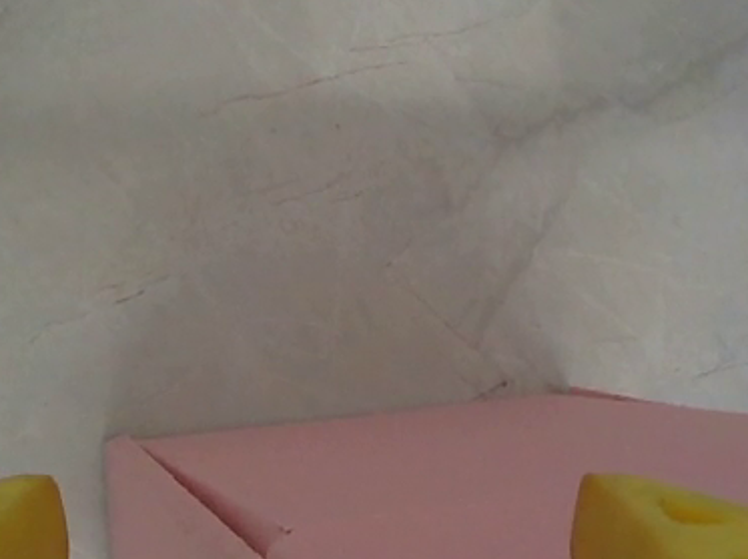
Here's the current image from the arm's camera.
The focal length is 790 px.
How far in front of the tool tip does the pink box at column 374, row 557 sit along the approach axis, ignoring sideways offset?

16 mm

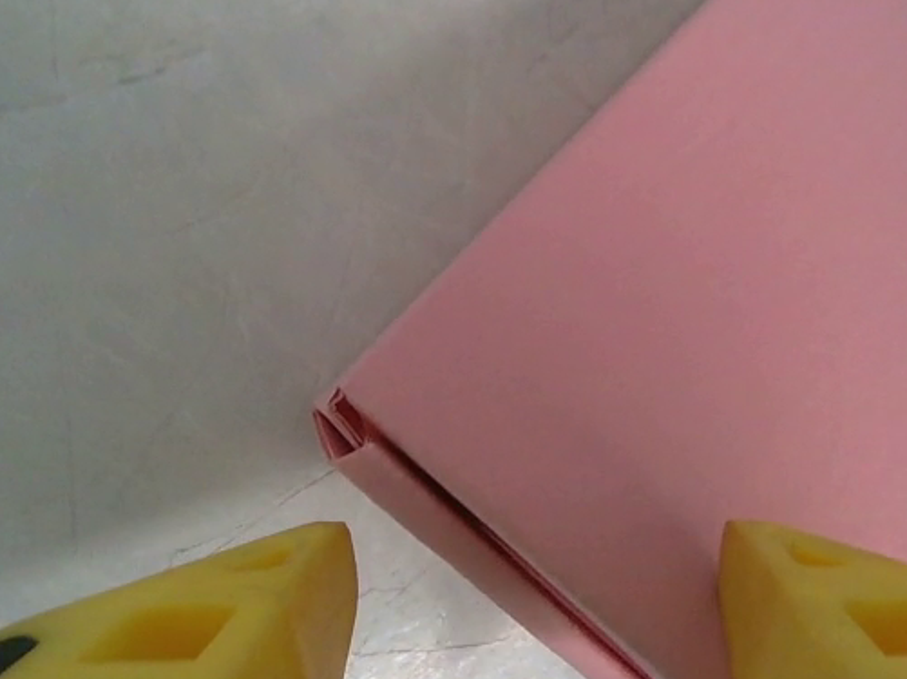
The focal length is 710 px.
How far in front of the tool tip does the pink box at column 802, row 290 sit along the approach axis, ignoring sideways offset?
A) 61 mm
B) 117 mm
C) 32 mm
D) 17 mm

C)

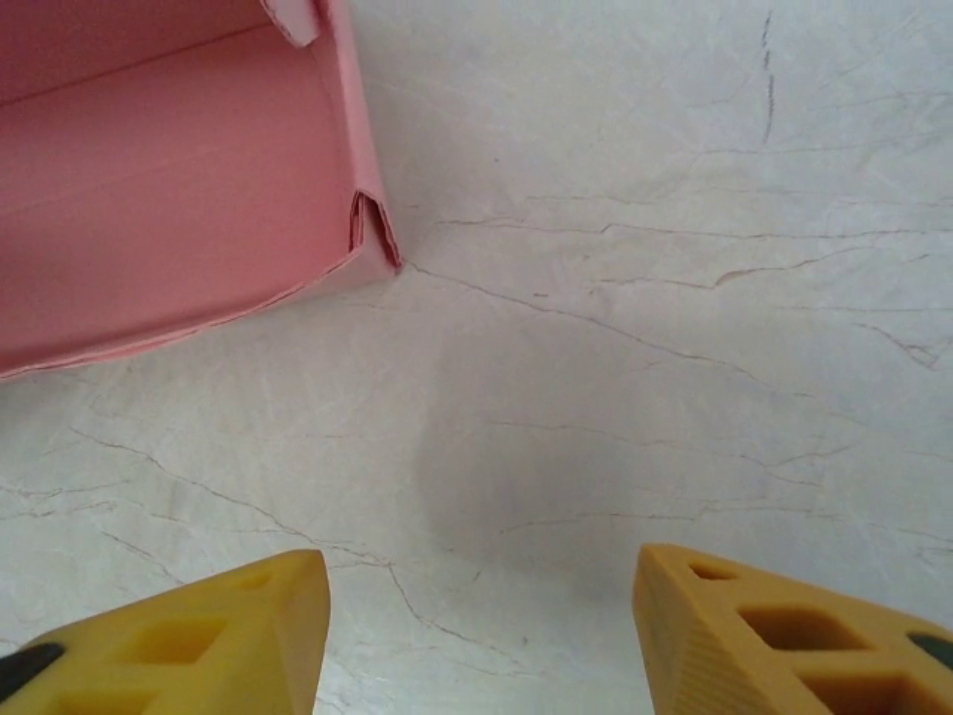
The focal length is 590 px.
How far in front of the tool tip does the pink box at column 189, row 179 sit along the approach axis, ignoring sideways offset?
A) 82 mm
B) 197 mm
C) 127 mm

C)

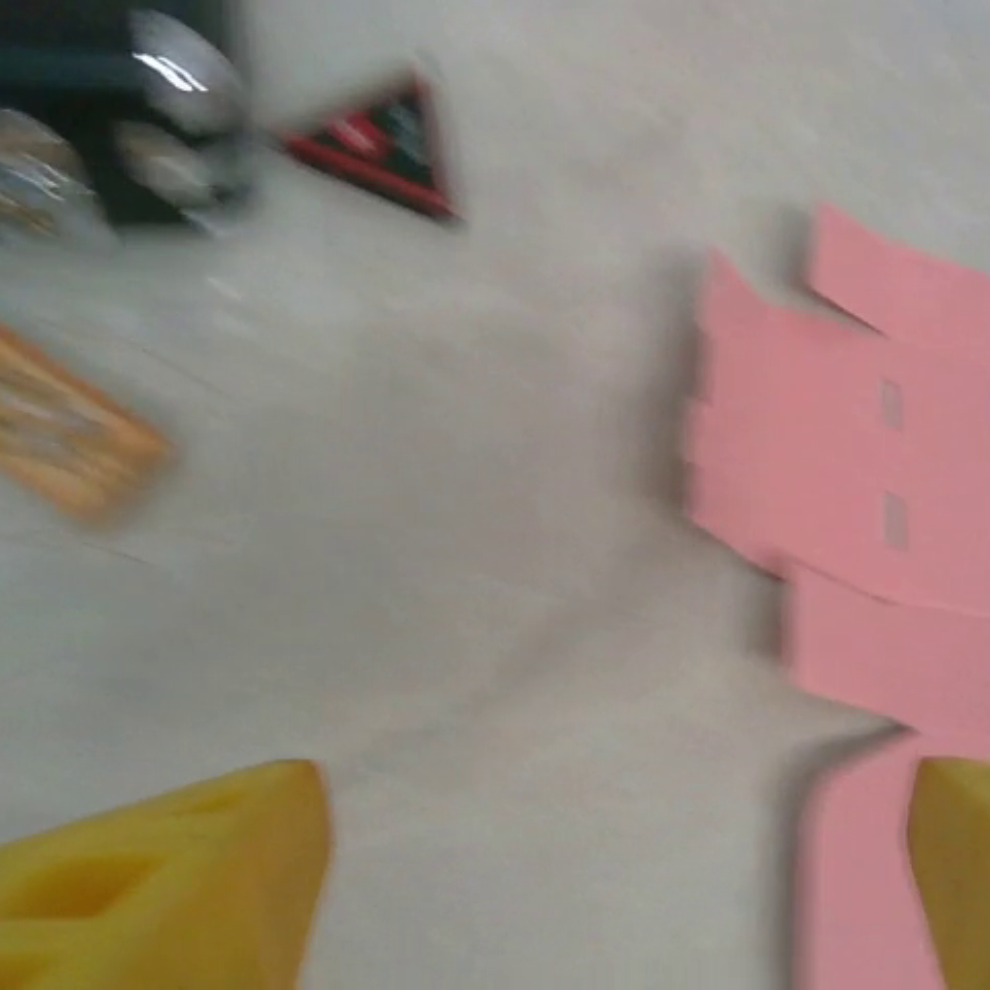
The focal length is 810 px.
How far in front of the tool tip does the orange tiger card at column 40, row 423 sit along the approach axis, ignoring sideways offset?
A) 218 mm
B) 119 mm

B)

